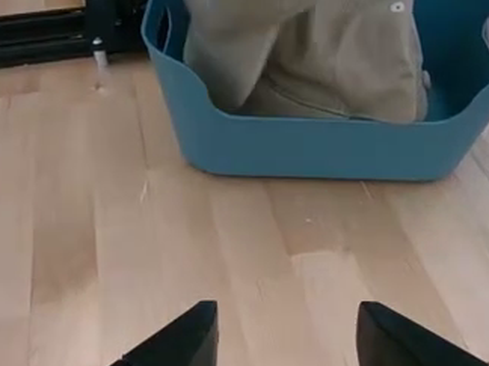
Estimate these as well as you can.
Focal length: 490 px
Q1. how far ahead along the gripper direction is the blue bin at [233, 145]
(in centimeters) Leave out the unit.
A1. 27.7

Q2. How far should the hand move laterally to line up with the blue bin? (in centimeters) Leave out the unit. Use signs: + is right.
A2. -1.3

